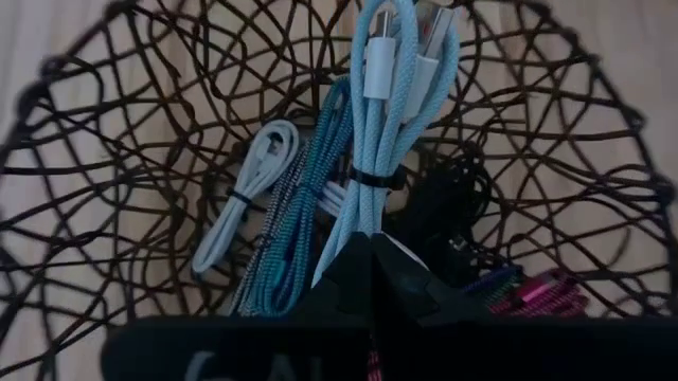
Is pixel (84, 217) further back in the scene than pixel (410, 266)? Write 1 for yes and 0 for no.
1
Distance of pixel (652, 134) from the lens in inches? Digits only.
11.8
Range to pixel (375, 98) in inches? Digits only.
4.3
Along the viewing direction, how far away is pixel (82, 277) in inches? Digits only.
9.6
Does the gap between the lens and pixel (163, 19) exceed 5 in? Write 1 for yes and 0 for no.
1
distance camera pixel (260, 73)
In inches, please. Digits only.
10.9
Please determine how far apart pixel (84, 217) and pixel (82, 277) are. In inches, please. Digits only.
1.7
